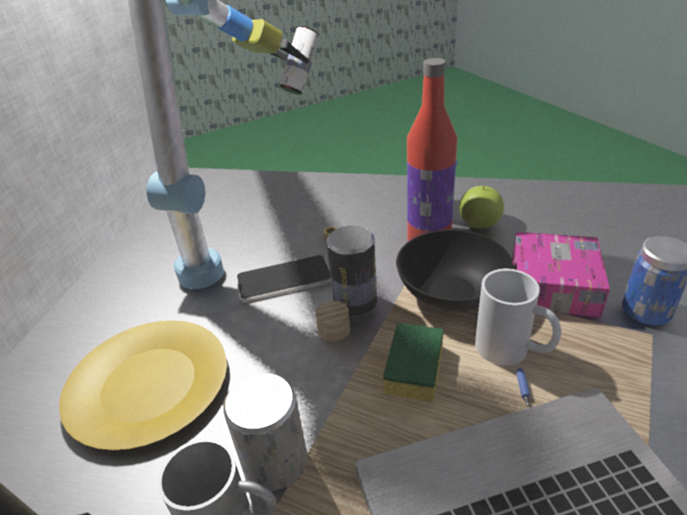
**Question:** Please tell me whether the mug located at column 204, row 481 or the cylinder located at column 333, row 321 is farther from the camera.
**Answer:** cylinder

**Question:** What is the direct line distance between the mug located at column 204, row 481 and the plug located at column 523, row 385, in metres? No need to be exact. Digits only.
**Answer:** 0.38

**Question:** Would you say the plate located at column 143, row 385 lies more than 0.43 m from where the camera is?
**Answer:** Yes

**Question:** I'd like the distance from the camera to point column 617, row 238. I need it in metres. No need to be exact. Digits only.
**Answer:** 0.88

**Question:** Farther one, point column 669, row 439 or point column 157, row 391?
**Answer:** point column 157, row 391

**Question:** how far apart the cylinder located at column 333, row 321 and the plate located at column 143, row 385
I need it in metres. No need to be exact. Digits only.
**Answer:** 0.26

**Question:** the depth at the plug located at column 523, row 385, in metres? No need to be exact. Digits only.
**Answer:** 0.65

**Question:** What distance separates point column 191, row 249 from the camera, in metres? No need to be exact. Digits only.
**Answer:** 0.82

